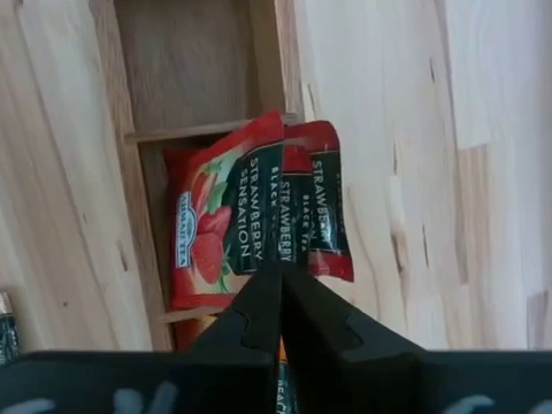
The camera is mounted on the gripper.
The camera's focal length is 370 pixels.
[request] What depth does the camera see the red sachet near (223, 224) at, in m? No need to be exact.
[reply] 0.14 m.
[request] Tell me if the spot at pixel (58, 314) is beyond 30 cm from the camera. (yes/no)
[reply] No.
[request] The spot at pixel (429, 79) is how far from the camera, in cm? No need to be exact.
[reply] 23 cm.
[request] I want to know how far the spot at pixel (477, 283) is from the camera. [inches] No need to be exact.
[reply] 11 in.
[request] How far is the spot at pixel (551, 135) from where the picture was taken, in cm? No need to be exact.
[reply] 27 cm.
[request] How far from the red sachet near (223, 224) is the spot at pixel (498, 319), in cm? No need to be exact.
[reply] 24 cm.
